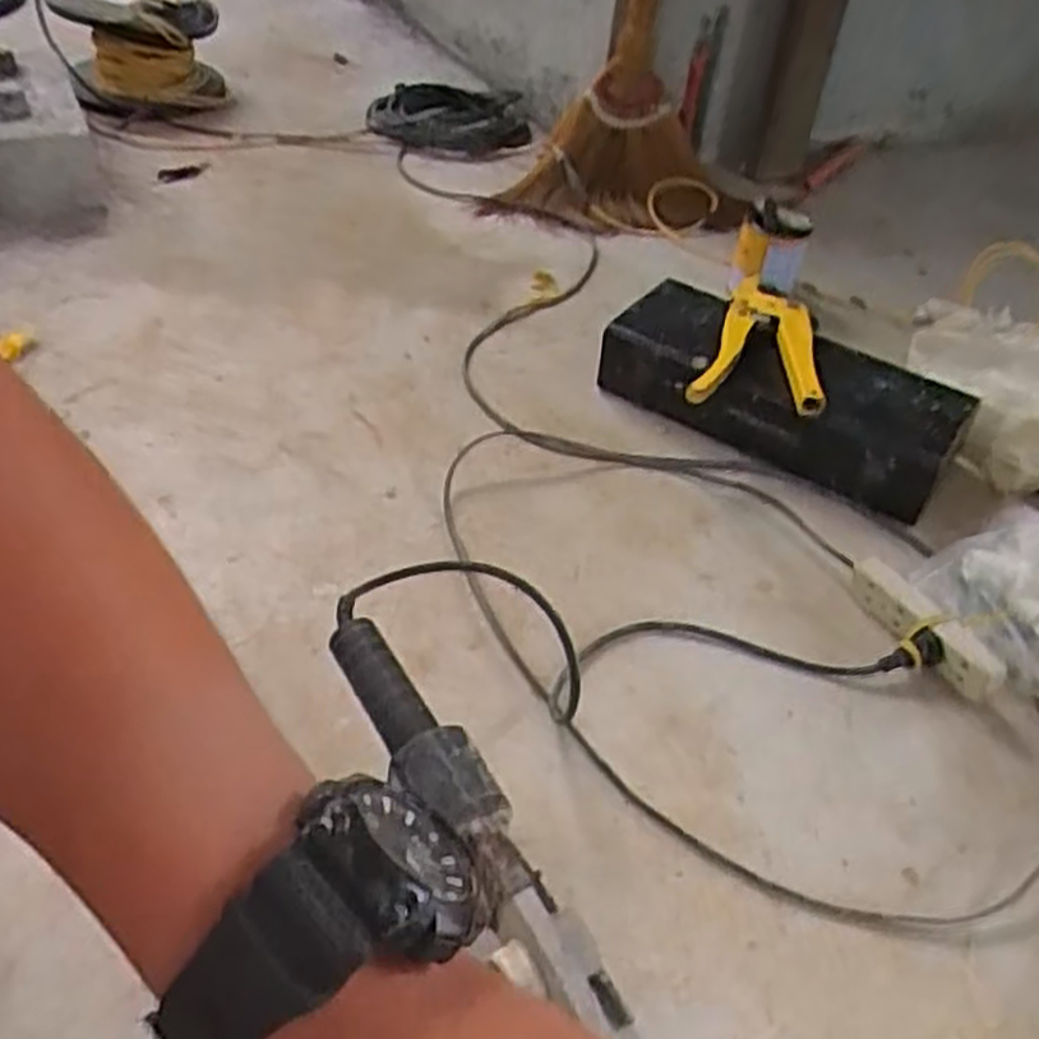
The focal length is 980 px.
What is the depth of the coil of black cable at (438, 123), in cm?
157.3
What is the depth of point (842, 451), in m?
0.979
